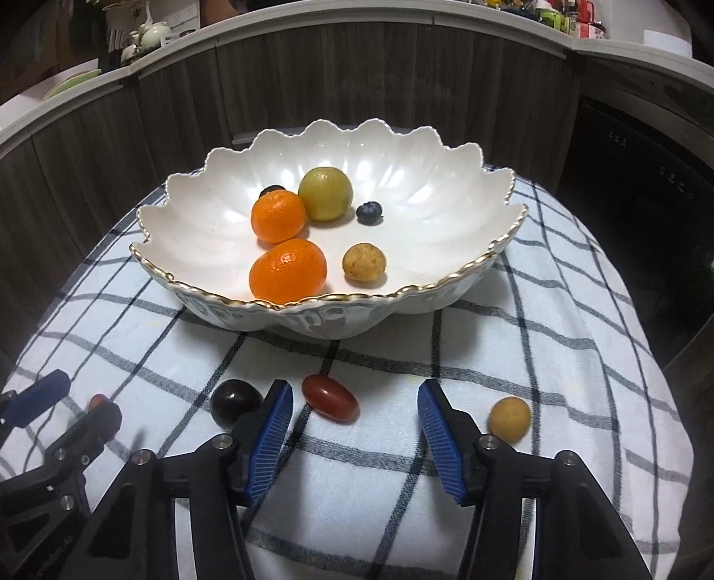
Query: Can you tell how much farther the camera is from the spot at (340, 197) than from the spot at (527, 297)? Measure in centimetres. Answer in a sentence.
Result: The gap is 4.4 centimeters.
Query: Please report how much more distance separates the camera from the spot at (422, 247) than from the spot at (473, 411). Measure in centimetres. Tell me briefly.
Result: About 8.5 centimeters.
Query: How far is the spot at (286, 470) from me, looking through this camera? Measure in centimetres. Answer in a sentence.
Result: Its depth is about 11.2 centimeters.
